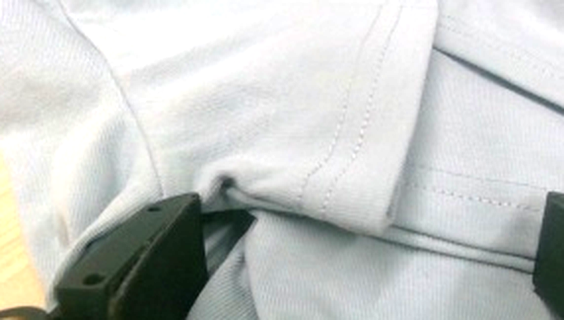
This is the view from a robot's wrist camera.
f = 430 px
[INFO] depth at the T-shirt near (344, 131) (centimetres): 9.3
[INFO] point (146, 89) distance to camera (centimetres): 11.0
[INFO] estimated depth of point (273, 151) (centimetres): 9.3
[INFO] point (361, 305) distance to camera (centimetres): 7.8
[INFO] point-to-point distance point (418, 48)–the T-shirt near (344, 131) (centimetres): 3.3
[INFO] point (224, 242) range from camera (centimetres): 9.2
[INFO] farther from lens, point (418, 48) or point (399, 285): point (418, 48)
